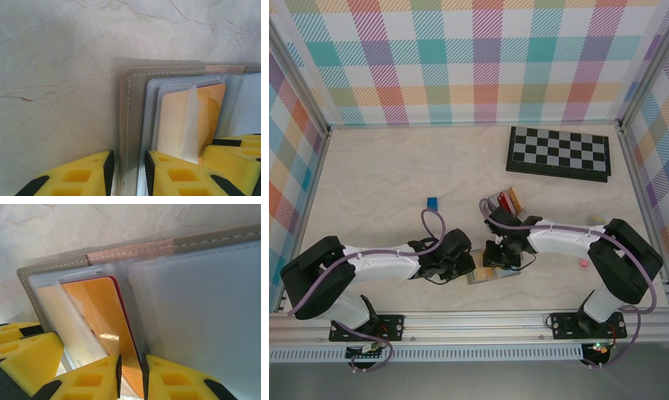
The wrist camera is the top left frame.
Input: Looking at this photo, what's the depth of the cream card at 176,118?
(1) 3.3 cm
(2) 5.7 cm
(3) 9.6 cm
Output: 3
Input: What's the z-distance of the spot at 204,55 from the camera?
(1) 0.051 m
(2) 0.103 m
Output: 2
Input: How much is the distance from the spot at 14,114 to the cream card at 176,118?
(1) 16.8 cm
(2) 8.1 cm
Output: 2
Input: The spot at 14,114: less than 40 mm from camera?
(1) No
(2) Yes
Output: 1
